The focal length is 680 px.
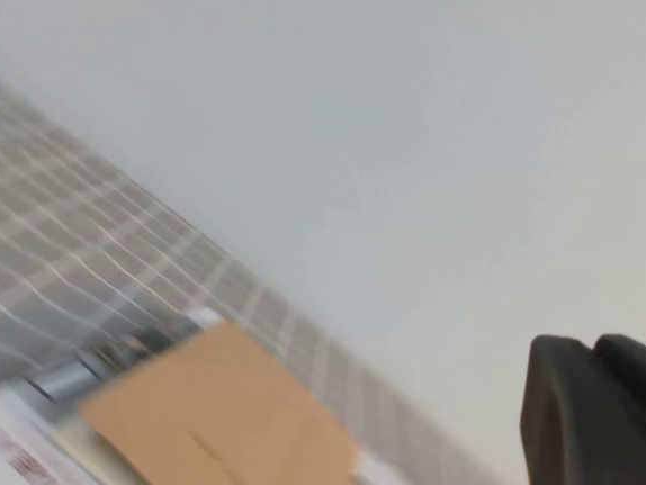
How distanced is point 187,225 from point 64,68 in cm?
21.0

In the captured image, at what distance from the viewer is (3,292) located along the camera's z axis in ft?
1.443

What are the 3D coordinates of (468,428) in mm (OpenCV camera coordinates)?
(170, 217, 801)

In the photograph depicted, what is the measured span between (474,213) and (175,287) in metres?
0.326

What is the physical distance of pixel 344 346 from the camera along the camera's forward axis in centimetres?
78.4

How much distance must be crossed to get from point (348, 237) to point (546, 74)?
0.861 feet

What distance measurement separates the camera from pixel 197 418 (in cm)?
35.7

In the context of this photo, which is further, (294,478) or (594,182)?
(594,182)

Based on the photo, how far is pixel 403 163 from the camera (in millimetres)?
719

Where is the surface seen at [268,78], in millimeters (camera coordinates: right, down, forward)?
(-56, -170, 706)

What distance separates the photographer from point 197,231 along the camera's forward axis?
0.774m

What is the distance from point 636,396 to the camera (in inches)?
3.57

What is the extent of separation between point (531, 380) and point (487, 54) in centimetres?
60.8

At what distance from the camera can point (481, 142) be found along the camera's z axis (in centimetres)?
70.2

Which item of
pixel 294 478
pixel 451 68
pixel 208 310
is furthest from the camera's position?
pixel 451 68

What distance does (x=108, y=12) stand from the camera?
0.707 metres

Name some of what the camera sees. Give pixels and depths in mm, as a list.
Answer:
- tan notebook (230, 424): 373 mm

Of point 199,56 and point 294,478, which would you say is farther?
point 199,56
